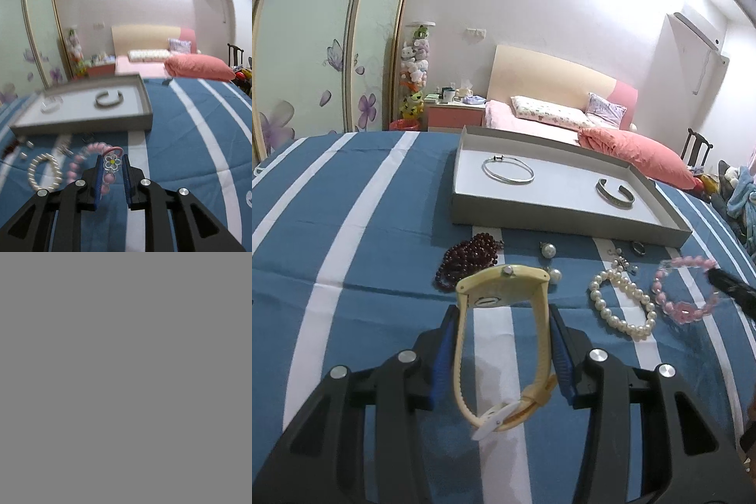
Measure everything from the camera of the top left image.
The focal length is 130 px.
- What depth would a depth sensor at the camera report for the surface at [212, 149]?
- 164 mm.
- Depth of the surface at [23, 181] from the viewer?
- 138 mm.
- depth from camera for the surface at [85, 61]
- 1830 mm.
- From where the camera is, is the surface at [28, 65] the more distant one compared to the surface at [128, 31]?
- No.
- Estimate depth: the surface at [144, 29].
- 1543 mm.
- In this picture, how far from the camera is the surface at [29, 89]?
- 1026 mm.
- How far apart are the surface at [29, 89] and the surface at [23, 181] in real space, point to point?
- 1337 mm.
